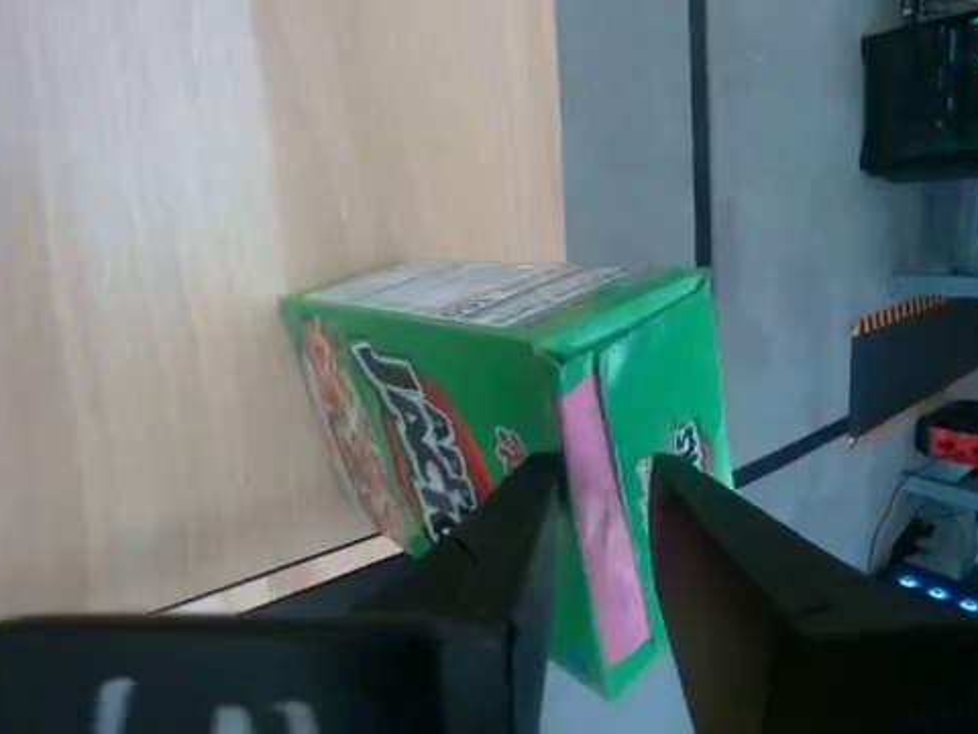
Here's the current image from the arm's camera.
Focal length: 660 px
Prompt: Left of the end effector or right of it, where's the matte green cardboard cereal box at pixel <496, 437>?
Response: left

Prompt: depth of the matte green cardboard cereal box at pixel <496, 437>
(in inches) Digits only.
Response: 4.9

